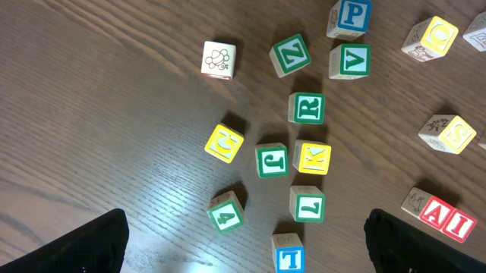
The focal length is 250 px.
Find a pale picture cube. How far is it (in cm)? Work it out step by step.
Location: (220, 52)
Edges: (216, 77), (221, 43)
Size in pixels = √((221 - 216)² + (77 - 43)²) = 34 px
Actual size ≈ 3.2 cm
Depth = focal length · actual size / size in pixels = 250 · 3.2 / 34 = 23.5 cm
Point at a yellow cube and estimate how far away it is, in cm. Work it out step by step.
Location: (225, 141)
Edges: (216, 157), (232, 129)
Size in pixels = √((232 - 216)² + (157 - 129)²) = 32 px
Actual size ≈ 3.2 cm
Depth = focal length · actual size / size in pixels = 250 · 3.2 / 32 = 25.0 cm
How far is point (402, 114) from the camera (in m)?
0.277
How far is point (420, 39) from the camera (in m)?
0.242
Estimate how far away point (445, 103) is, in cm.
27.7
